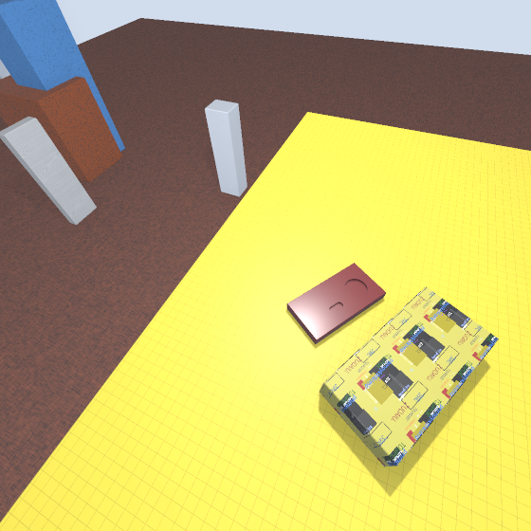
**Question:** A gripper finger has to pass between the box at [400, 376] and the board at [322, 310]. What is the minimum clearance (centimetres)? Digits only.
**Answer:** 2.8

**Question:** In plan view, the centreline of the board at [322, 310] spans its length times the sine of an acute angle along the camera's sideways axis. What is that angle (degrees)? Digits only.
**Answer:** 60

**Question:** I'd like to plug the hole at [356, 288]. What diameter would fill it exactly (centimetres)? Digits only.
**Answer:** 2.9

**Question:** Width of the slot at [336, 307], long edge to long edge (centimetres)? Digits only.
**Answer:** 0.9

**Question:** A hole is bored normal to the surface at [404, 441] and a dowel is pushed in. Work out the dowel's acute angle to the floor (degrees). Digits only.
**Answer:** 90

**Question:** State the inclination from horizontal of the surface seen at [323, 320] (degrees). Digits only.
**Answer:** 0

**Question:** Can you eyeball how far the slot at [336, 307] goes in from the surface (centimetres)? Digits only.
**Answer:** 0.3

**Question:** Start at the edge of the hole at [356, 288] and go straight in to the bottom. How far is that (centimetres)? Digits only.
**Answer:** 0.3

